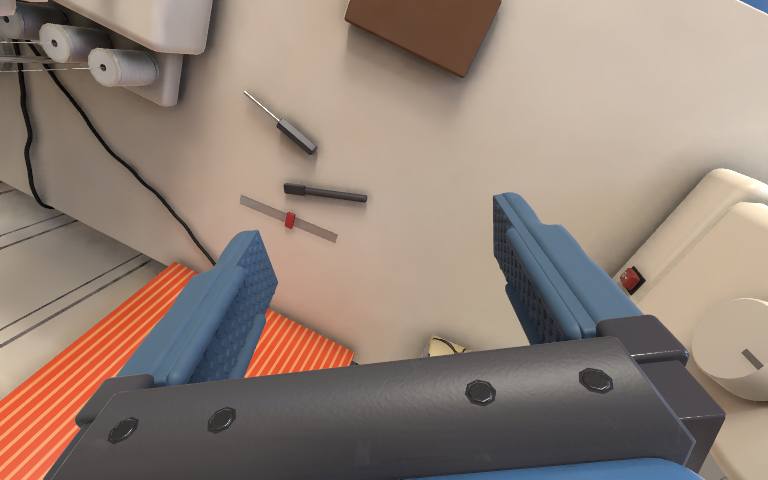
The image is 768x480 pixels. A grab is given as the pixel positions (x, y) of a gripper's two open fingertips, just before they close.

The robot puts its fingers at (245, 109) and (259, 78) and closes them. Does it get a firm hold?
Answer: No

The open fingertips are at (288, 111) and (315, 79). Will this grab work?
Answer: No

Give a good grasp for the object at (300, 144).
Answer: [[276, 132], [289, 110]]

